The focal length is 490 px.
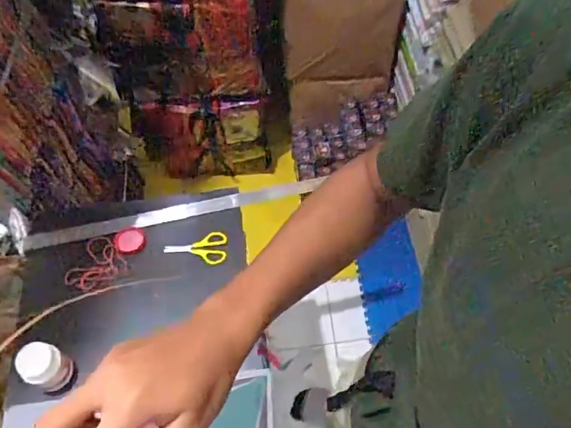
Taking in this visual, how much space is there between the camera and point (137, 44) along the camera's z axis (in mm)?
1455

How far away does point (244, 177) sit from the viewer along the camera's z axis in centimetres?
190.6

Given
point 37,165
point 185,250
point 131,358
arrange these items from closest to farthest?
1. point 131,358
2. point 185,250
3. point 37,165

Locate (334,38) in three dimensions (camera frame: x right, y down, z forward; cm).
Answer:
(16.1, -57.8, 159.1)

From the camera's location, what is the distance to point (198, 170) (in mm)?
1830

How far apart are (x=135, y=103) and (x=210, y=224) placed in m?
0.801

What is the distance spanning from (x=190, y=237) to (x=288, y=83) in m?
0.908

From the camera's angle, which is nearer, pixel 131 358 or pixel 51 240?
pixel 131 358

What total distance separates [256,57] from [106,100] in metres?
0.476

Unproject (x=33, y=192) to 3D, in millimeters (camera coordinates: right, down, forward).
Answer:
(-519, -44, 1020)

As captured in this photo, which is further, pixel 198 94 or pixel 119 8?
pixel 198 94

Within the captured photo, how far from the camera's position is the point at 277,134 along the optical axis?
1.836 metres

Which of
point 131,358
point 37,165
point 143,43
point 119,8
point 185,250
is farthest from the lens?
point 143,43

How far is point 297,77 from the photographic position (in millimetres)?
1669

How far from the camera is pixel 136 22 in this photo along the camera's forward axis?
4.488 feet

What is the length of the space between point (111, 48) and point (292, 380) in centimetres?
114.1

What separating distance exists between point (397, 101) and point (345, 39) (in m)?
0.274

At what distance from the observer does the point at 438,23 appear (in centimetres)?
132.9

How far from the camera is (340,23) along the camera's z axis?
1546 mm

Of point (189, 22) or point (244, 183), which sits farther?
point (244, 183)

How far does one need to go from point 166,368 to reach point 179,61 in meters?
1.332

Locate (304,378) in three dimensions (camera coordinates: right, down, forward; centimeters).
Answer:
(6.0, 50.8, 150.6)

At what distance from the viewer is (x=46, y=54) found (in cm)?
124.6
